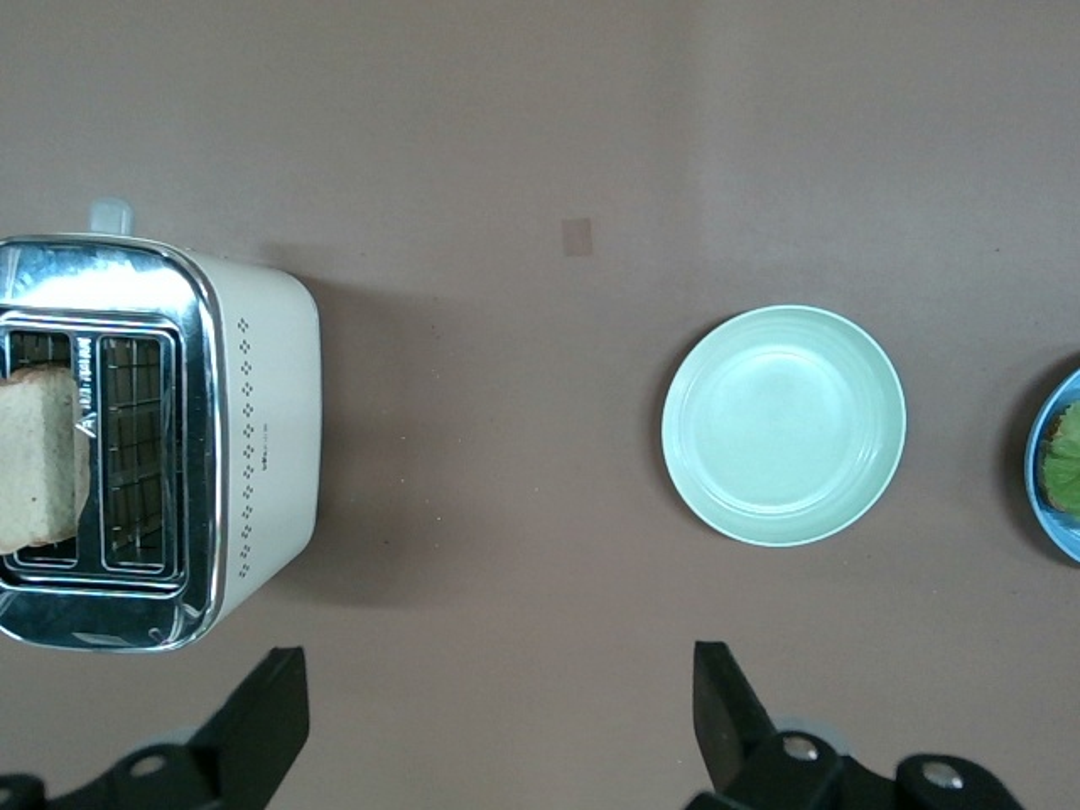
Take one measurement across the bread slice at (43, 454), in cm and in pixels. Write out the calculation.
True span: about 10.4 cm
Endpoints: (43, 367), (43, 544)
Span in pixels = 544 - 367 = 177 px
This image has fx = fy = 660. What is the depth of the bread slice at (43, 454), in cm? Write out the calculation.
Depth = focal length * true span / span in pixels = 660 * 10.4 / 177 = 38.8 cm
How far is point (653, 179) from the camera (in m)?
0.531
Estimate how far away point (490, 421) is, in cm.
55.6
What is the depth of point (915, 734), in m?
0.583
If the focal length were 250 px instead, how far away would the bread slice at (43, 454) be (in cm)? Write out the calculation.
Depth = focal length * true span / span in pixels = 250 * 10.4 / 177 = 14.7 cm
